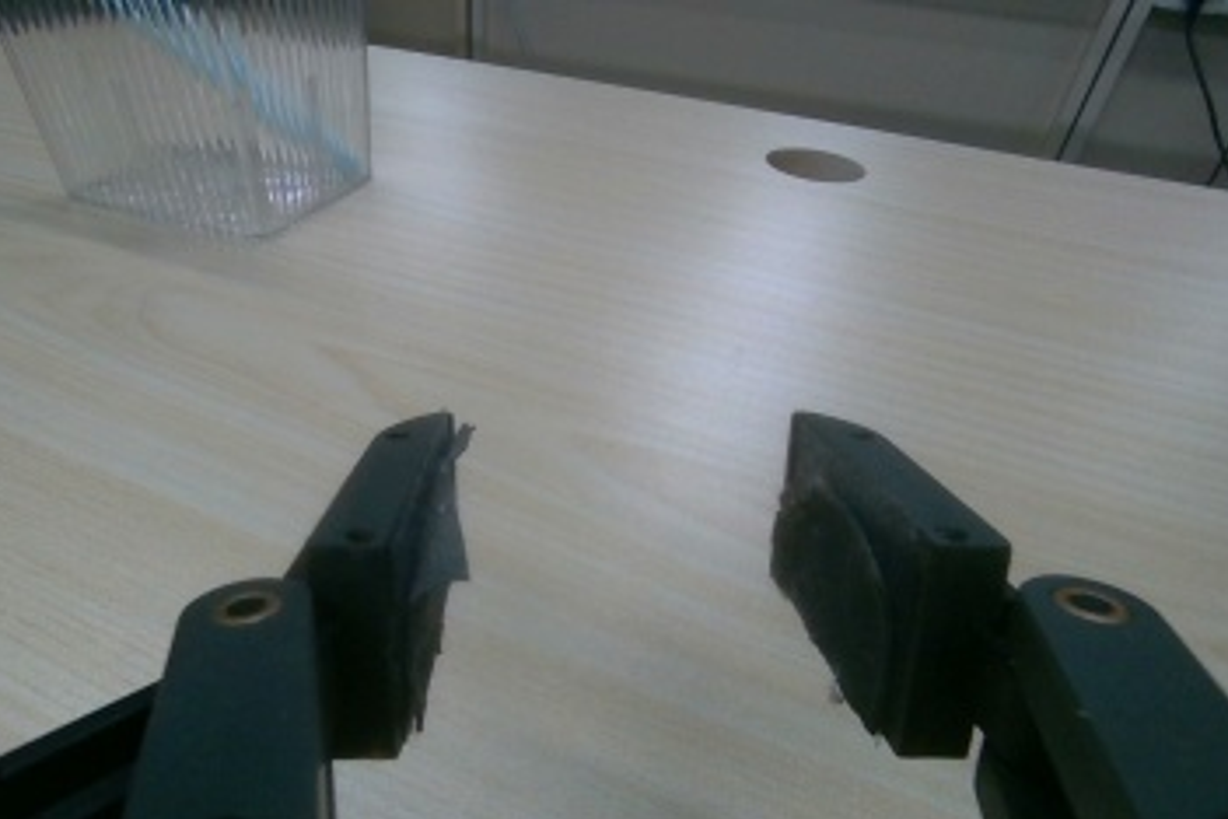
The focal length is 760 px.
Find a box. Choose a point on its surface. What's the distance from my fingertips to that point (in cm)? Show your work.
Where the fingertips would meet: pixel (611, 464), depth ≈ 11.2 cm
Box: pixel (187, 106), depth ≈ 25.2 cm
Forward = object depth − fingertip depth = 25.2 − 11.2 = 14.0 cm
Right of the fingertips ≈ -13.0 cm
Down from the fingertips ≈ -11.1 cm
Distance = √(forward² + right² + down²) = √(14.0² + (-13.0)² + (-11.1)²) = 22.1 cm
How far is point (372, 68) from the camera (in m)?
0.476
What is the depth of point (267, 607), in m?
0.067
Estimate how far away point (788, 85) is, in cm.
144.7
